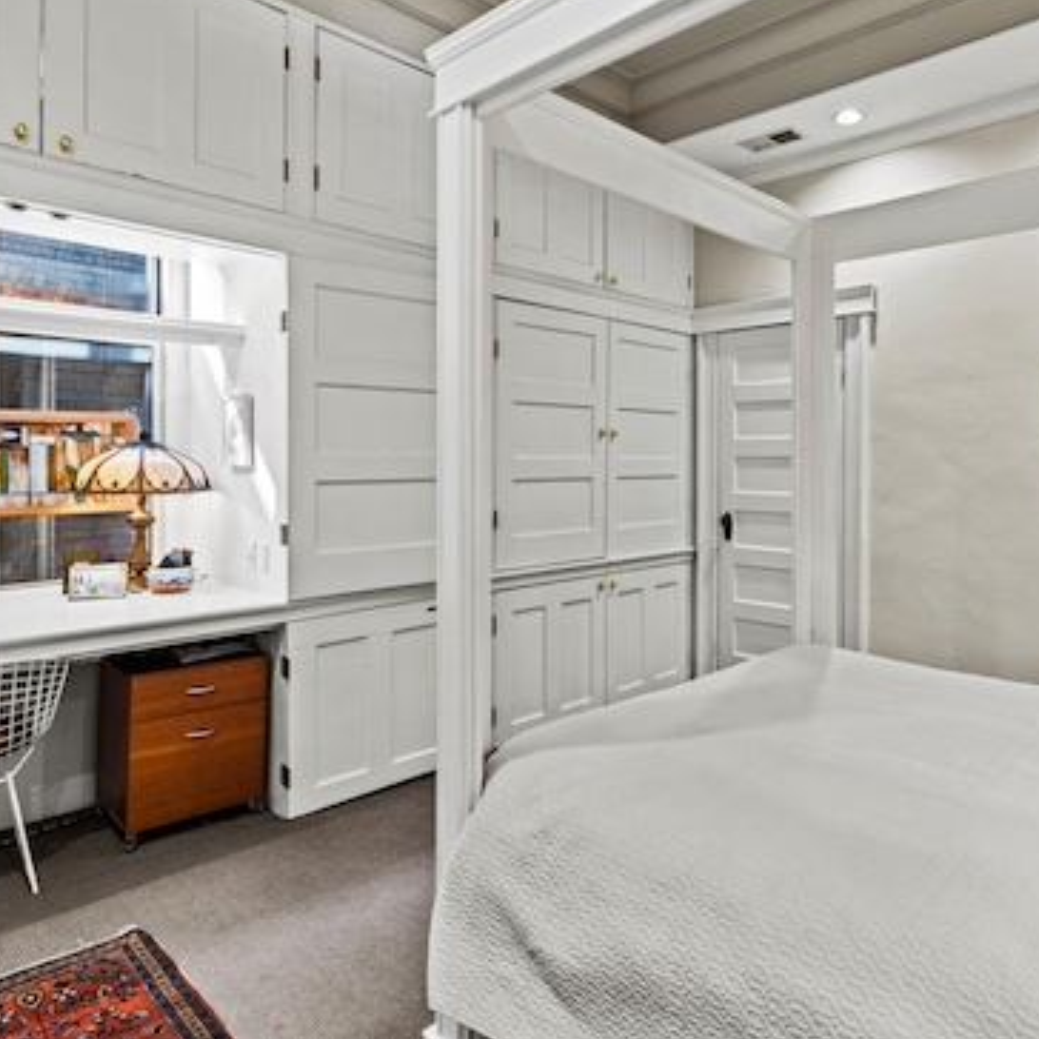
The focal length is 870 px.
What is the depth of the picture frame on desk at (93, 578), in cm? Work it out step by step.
Edges: (66, 581), (128, 581)
True size: about 20.9 cm
Apparent size = 128 - 66 = 62 px
Depth = focal length * true size / apparent size = 870 * 20.9 / 62 = 293.3 cm
